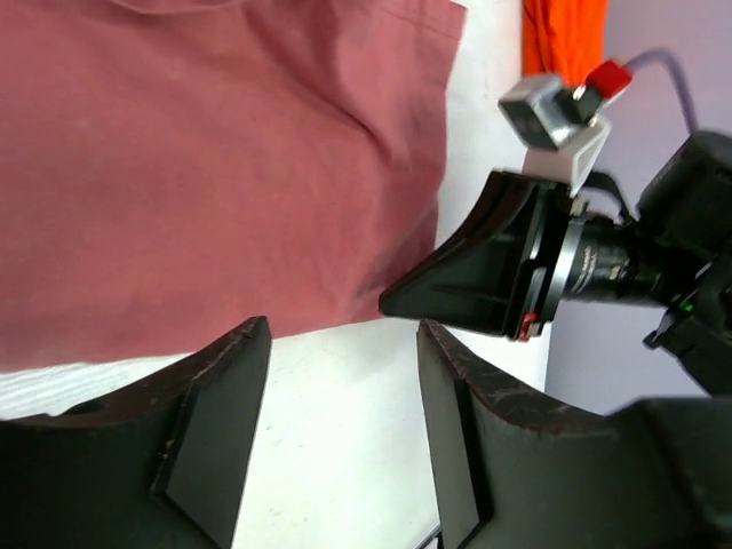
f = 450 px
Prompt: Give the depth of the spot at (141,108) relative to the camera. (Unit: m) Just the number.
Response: 0.197

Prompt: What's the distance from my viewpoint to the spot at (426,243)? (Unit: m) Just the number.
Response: 0.343

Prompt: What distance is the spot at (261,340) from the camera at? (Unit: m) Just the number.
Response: 0.143

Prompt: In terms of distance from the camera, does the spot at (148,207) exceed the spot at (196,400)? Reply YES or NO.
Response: YES

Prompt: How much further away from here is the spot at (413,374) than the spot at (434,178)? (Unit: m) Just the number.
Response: 0.085

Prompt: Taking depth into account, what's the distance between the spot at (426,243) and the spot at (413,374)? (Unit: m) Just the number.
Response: 0.136

